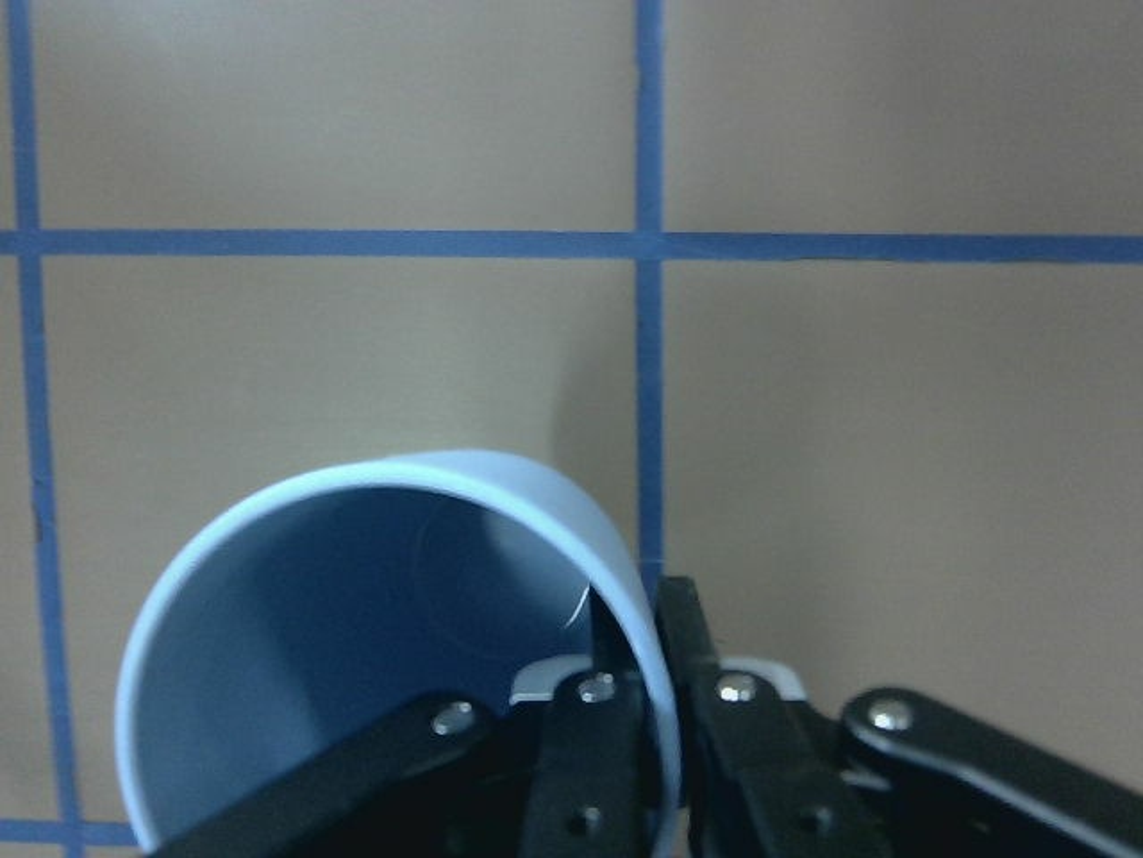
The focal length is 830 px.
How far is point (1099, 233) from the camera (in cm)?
29.1
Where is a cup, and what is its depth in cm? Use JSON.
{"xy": [425, 549], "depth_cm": 24.4}
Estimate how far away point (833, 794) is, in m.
0.086
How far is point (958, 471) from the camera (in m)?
0.297
